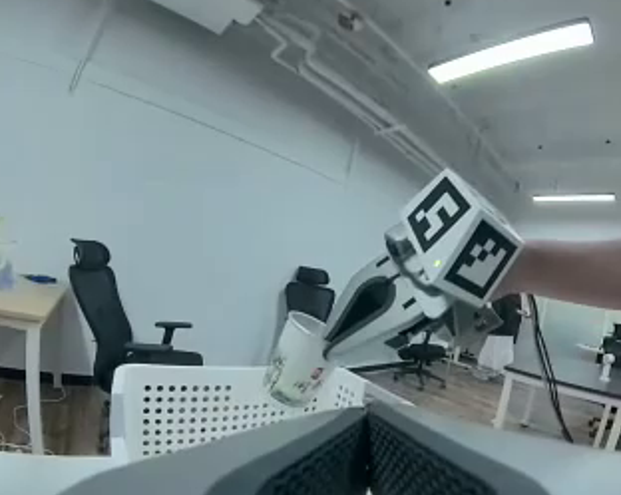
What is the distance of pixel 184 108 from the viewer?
7.699 feet

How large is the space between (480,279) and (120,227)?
249.2 centimetres

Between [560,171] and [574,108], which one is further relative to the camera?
[560,171]

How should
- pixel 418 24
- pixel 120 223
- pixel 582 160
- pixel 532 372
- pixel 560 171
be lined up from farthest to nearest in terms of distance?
1. pixel 560 171
2. pixel 582 160
3. pixel 418 24
4. pixel 120 223
5. pixel 532 372

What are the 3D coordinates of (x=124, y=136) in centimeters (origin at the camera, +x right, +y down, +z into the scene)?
(-142.5, -83.4, 210.7)

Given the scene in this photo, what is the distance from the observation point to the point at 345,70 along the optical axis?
2.559m

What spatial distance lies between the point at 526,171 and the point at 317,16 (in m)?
4.486

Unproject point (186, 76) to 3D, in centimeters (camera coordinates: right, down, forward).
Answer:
(-107.6, -142.0, 232.2)

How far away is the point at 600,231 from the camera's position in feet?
12.268

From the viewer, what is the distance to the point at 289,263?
2961 mm

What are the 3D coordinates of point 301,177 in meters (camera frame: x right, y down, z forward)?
(-0.098, -0.700, 3.010)

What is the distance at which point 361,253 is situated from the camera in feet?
11.488

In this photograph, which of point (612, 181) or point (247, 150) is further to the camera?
point (612, 181)

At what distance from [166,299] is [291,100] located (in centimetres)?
218.3

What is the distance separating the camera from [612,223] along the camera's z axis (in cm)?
359.4

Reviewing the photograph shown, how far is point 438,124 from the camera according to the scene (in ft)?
12.382

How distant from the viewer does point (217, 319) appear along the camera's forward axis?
258.3 centimetres

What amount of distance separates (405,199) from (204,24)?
10.005ft

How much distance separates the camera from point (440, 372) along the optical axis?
12.670 feet

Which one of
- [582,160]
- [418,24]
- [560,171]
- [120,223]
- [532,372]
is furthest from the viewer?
[560,171]

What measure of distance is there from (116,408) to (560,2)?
3484mm

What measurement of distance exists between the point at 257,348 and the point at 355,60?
2992mm

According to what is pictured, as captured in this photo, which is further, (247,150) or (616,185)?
(616,185)
